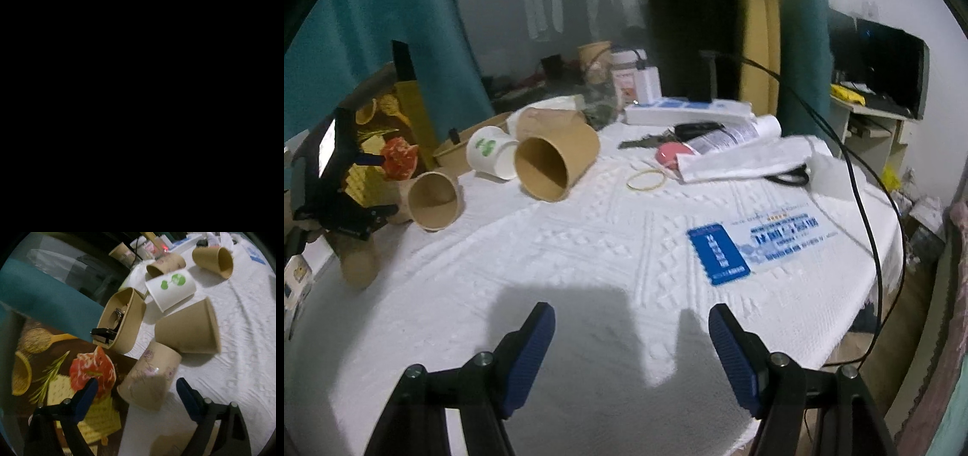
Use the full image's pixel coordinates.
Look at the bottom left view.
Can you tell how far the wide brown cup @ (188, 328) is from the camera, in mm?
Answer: Roughly 107mm from the viewpoint.
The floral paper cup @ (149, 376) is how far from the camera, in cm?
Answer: Around 13.0cm.
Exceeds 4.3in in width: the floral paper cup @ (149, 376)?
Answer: Nope
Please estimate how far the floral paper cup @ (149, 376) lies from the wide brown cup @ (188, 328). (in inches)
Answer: The distance is about 2.9in.
